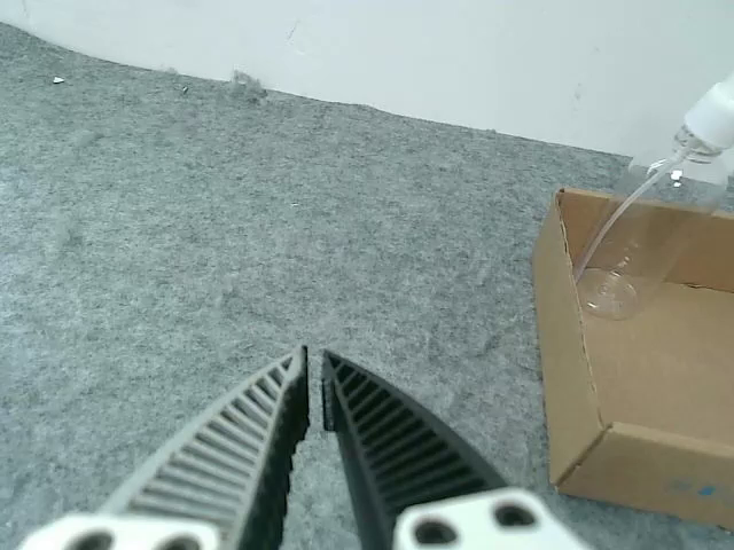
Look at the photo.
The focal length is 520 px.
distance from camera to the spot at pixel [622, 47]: 38.8 cm
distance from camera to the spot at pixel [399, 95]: 45.8 cm
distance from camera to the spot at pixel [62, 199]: 34.2 cm
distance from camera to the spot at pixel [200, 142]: 39.7 cm
